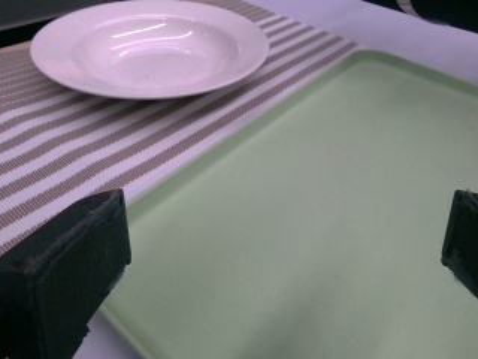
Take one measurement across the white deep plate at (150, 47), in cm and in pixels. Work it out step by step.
Physical size ≈ 20.8 cm
Edge pixels: (30, 50), (268, 50)
Size in pixels = 268 - 30 = 238 px
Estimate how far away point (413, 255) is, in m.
0.193
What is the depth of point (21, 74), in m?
0.311
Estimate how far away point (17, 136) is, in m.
0.248
